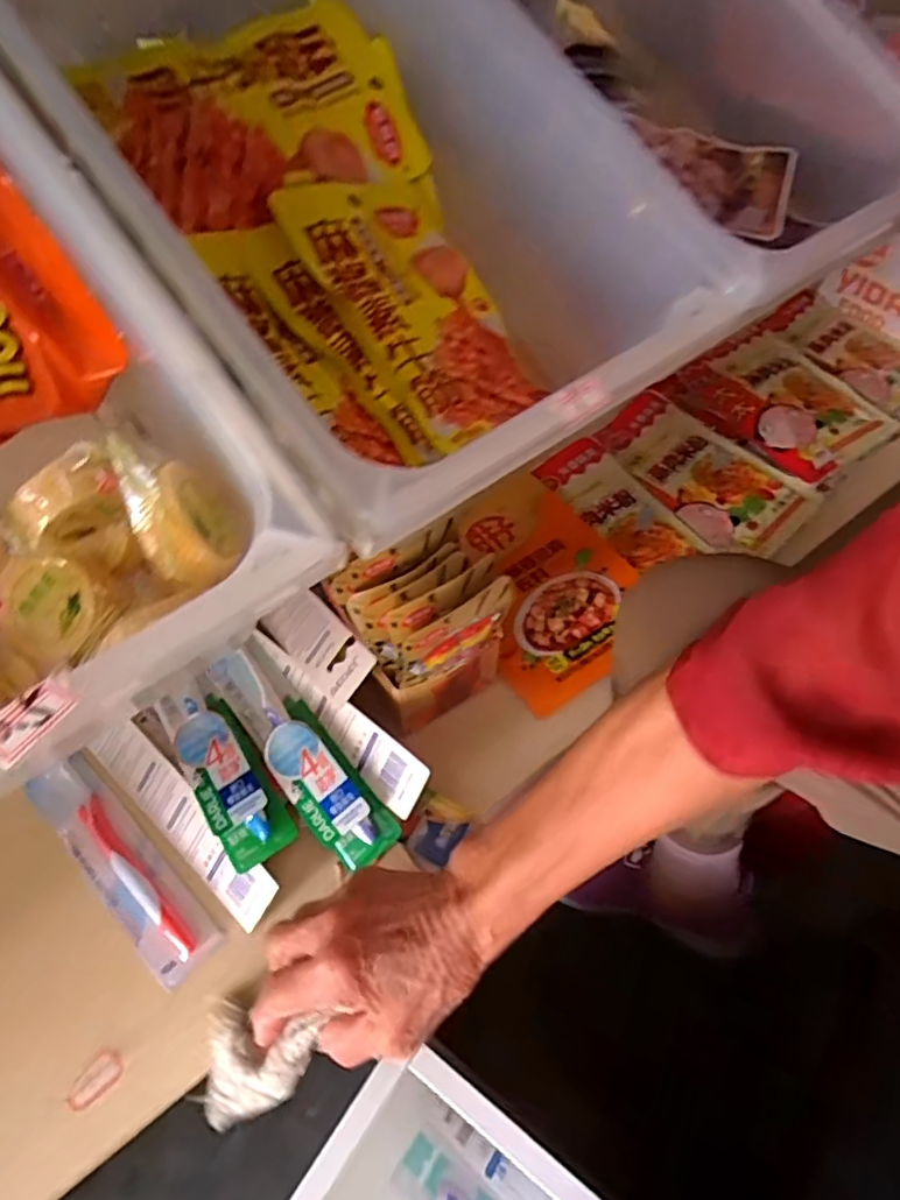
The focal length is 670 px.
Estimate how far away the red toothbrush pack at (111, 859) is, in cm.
42.2
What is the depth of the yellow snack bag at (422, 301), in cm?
34.7
